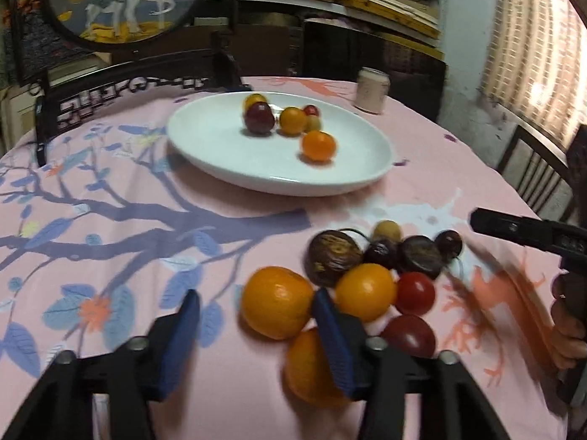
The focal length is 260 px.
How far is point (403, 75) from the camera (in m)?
1.048
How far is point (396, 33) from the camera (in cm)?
99.9
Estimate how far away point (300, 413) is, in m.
0.105
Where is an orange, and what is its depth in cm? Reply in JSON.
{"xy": [277, 296], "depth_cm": 12.1}
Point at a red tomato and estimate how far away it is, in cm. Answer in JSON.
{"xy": [415, 298], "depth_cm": 13.4}
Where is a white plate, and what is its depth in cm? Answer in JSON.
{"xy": [207, 130], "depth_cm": 29.7}
